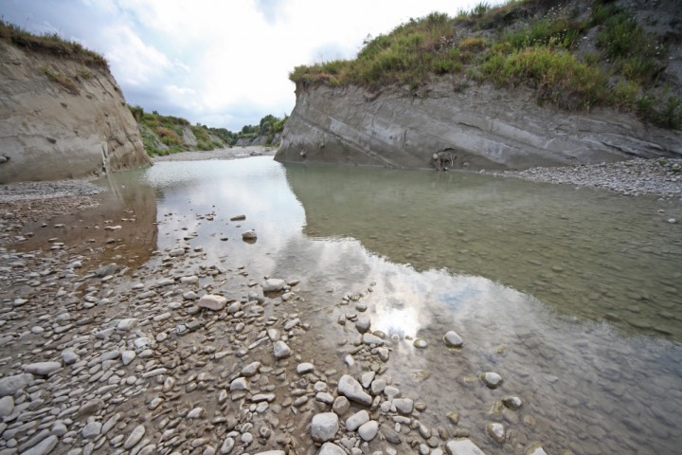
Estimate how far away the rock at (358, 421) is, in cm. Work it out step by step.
Edge pixels: (345, 428), (367, 412)
Actual size ≈ 18.0 cm
Size in the image = sqrt((367 - 345)^2 + (428 - 412)^2) = 27 px
Focal length ≈ 270 px
Depth = focal length * actual size / size in the image = 270 * 18.0 / 27 = 180.0 cm
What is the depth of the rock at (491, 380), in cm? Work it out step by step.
Edge pixels: (481, 379), (503, 379)
Actual size ≈ 16.9 cm
Size in the image = 503 - 481 = 22 px
Depth = focal length * actual size / size in the image = 270 * 16.9 / 22 = 207.4 cm
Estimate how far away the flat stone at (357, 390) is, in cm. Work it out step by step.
Edge pixels: (338, 380), (372, 400)
Actual size ≈ 29.2 cm
Size in the image = sqrt((372 - 338)^2 + (400 - 380)^2) = 39 px
Depth = focal length * actual size / size in the image = 270 * 29.2 / 39 = 202.2 cm
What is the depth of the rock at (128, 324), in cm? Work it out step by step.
Edge pixels: (117, 324), (137, 324)
Actual size ≈ 20.4 cm
Size in the image = 137 - 117 = 20 px
Depth = focal length * actual size / size in the image = 270 * 20.4 / 20 = 275.4 cm
